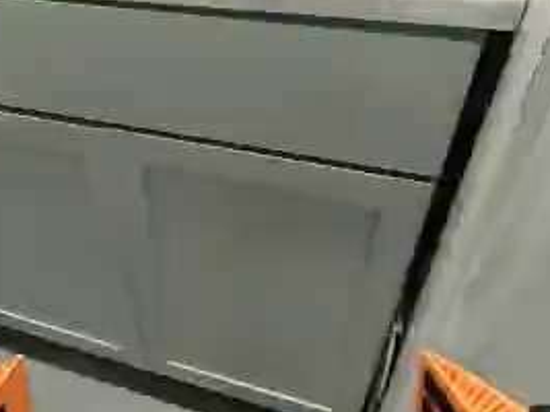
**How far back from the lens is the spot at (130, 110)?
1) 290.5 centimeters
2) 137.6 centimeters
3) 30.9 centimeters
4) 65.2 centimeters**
4) 65.2 centimeters

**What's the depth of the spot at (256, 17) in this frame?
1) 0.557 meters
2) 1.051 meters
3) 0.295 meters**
1) 0.557 meters

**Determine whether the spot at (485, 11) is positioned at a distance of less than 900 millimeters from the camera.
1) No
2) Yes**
2) Yes

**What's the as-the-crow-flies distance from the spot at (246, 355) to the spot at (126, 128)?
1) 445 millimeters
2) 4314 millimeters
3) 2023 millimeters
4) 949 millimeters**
1) 445 millimeters

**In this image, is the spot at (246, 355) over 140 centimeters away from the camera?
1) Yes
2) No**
2) No

